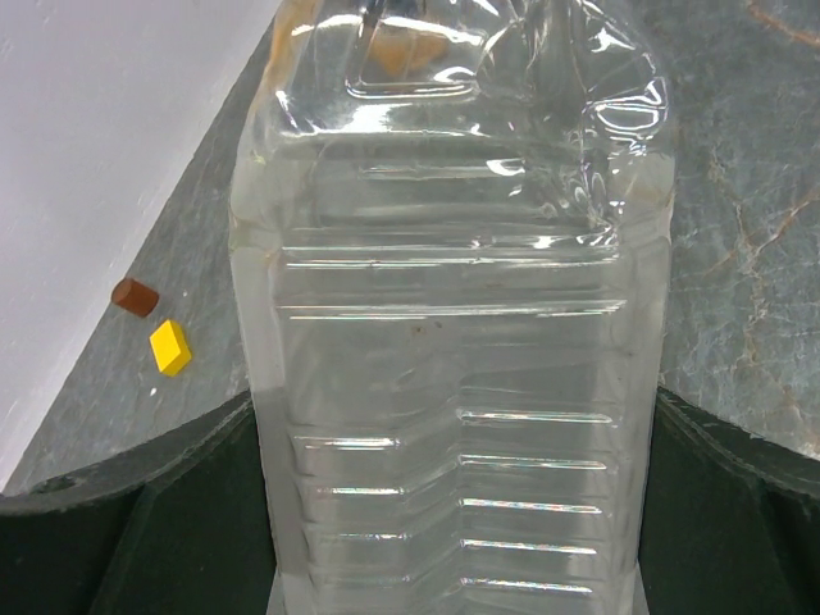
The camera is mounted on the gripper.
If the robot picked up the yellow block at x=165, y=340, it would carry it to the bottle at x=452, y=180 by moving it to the right in the frame.
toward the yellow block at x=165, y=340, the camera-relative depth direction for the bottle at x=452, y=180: farther
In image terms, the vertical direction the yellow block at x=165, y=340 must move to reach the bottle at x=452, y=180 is up.
